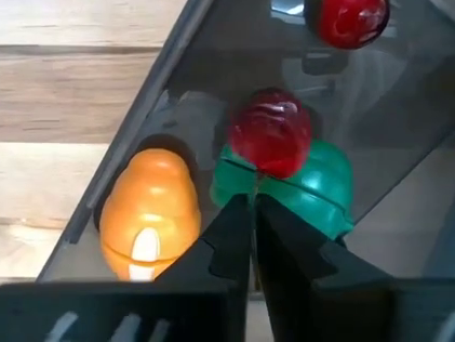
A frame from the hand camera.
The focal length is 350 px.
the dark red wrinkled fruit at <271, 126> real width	2.7 cm
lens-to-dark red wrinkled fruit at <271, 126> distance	11.3 cm
